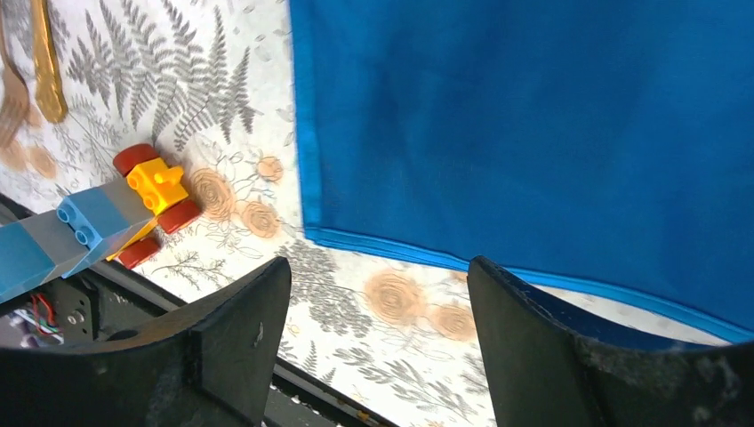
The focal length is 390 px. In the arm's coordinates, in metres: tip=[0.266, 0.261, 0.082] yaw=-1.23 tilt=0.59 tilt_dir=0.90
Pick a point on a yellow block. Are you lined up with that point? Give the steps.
Yellow block: at (153, 180)
Going straight down, the gripper lands at: (426, 201)
Offset right in the picture ≈ -0.176 m
Offset up in the picture ≈ 0.004 m
Picture right, in the arm's axes = (cos(yaw), sin(yaw)) = (cos(-1.23), sin(-1.23)) = (0.334, -0.942)
Picture up, in the arm's axes = (-sin(yaw), cos(yaw)) = (0.942, 0.334)
Move = offset right · picture right + offset up · picture up = -0.176 · (0.334, -0.942) + 0.004 · (0.942, 0.334) = (-0.055, 0.167) m
New position = tip + move = (0.266, 0.261) + (-0.055, 0.167) = (0.211, 0.428) m
Length of the move = √((-0.055)² + 0.167²) = 0.176 m
Lined up (within 0.02 m)? 0.176 ≥ 0.02, so no
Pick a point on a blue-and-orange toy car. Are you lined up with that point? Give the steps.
Blue-and-orange toy car: at (100, 224)
Going straight down, the gripper lands at: (426, 201)
Offset right in the picture ≈ -0.183 m
Offset up in the picture ≈ -0.015 m
Picture right, in the arm's axes = (cos(yaw), sin(yaw)) = (cos(-1.23), sin(-1.23)) = (0.334, -0.942)
Picture up, in the arm's axes = (-sin(yaw), cos(yaw)) = (0.942, 0.334)
Move = offset right · picture right + offset up · picture up = -0.183 · (0.334, -0.942) + (-0.015) · (0.942, 0.334) = (-0.075, 0.167) m
New position = tip + move = (0.266, 0.261) + (-0.075, 0.167) = (0.191, 0.428) m
Length of the move = √((-0.075)² + 0.167²) = 0.183 m
Lined up (within 0.02 m)? 0.183 ≥ 0.02, so no
